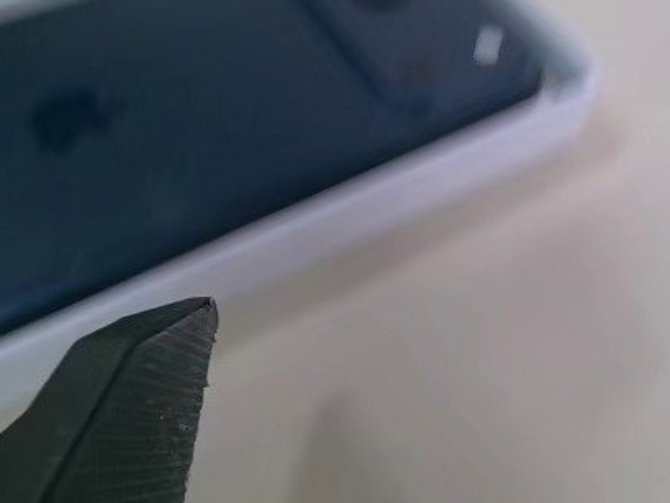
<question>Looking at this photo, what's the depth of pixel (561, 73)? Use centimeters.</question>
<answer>~16.3 centimetres</answer>
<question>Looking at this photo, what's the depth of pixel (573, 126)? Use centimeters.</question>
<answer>~16.1 centimetres</answer>
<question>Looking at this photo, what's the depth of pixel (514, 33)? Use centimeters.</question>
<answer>~16.0 centimetres</answer>
